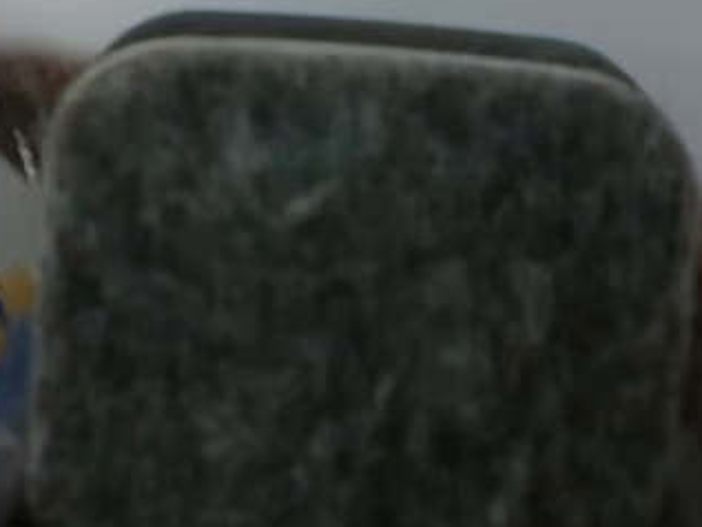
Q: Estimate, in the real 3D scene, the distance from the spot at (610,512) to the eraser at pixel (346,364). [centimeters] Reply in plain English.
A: Close to 2.4 centimetres.
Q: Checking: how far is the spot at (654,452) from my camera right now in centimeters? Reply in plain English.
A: Depth: 10.8 centimetres.
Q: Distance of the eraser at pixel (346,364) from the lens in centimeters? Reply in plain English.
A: The camera is 10.6 centimetres from the eraser at pixel (346,364).
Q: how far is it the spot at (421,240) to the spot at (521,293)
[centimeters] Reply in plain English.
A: It's about 0.9 centimetres.
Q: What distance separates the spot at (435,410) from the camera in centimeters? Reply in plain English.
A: The depth is 10.7 centimetres.
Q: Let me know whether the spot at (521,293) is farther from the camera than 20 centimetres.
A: no
